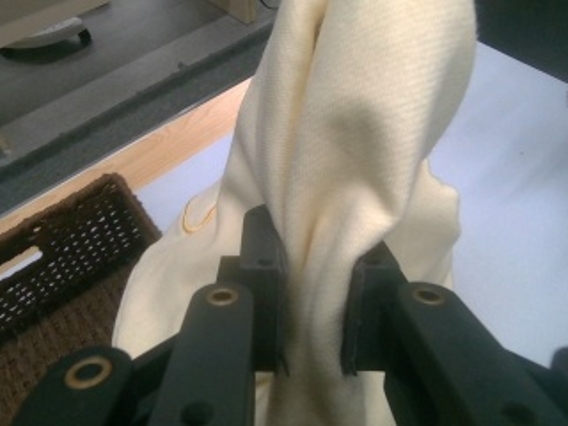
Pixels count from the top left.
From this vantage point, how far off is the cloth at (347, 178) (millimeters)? 80 mm
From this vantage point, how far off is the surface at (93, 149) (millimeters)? 1359 mm
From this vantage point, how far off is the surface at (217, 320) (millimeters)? 65 mm
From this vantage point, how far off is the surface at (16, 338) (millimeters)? 364 mm
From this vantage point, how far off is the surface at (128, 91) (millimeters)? 1512 mm
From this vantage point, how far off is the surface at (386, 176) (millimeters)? 77 mm
